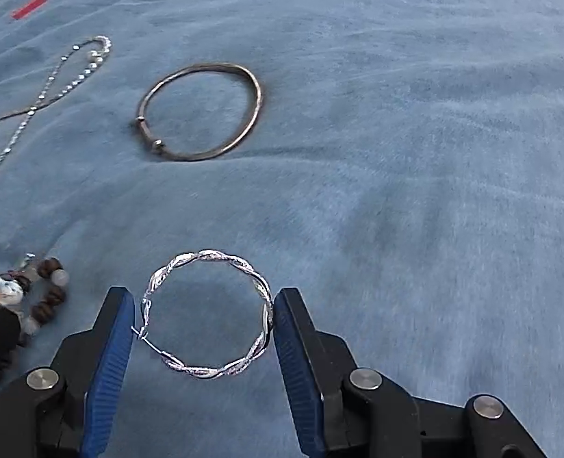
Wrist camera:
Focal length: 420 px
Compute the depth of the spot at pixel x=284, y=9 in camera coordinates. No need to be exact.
approx. 25 centimetres
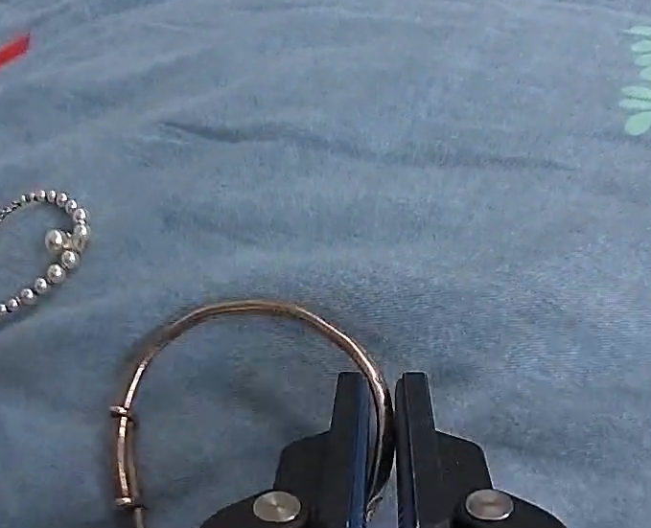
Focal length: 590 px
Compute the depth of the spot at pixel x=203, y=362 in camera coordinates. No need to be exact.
approx. 15 centimetres
